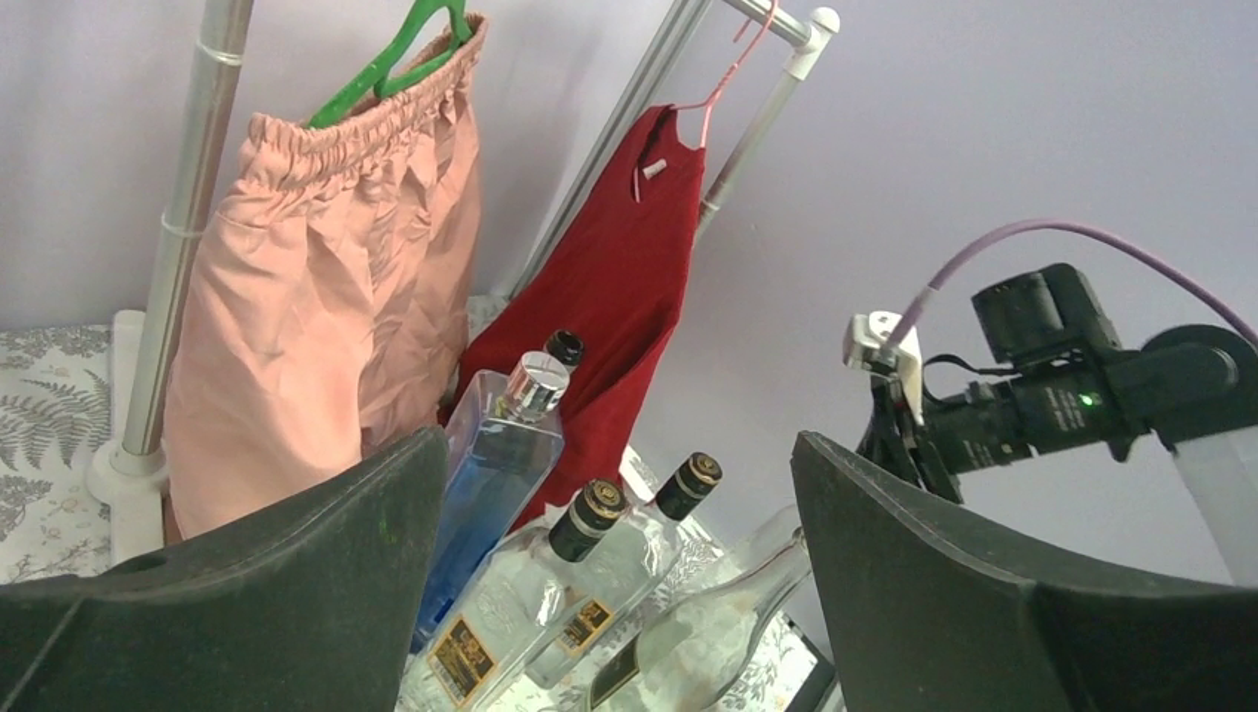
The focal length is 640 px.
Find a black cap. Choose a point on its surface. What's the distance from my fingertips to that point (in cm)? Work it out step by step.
Where the fingertips would meet: pixel (622, 443), depth ≈ 14.9 cm
Black cap: pixel (595, 508), depth ≈ 38.7 cm
Forward = object depth - fingertip depth = 38.7 - 14.9 = 23.8 cm
Right of the fingertips ≈ -2.0 cm
Down from the fingertips ≈ 6.9 cm
Straight-line distance = √(forward² + right² + down²) = √(23.8² + (-2.0)² + 6.9²) = 24.9 cm
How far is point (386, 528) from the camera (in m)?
0.11
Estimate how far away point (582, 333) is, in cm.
61.9
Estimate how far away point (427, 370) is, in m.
0.70
